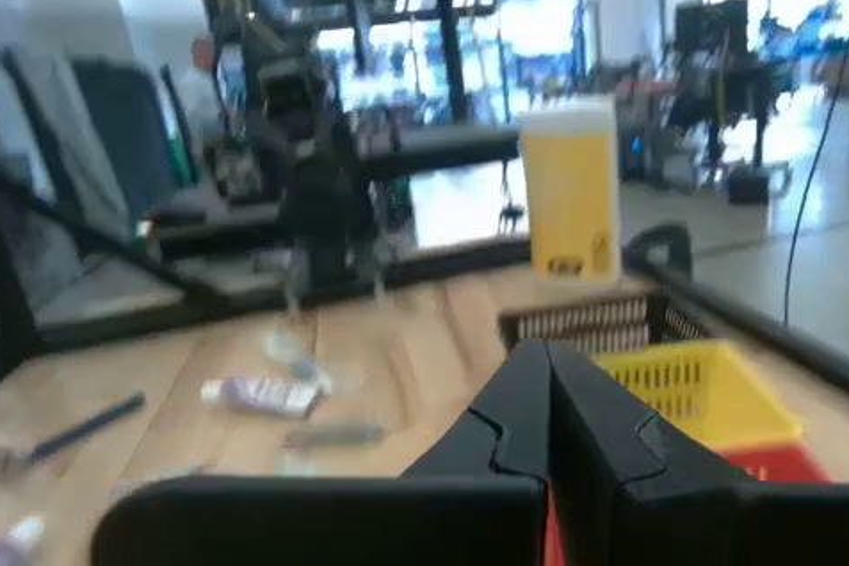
Looking down the gripper's axis, the fingertips are behind the black slotted basket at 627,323 by 37 cm.
The lateral correction needed for the white lid at 25,534 is to the left.
The z-distance from the camera to the white lid at 25,534 is 35 cm.
For the arm to point straight at the white lid at 25,534, its up/down shift in the gripper's own frame is 22 cm down.
With respect to the fingers, the black slotted basket is located on the right.
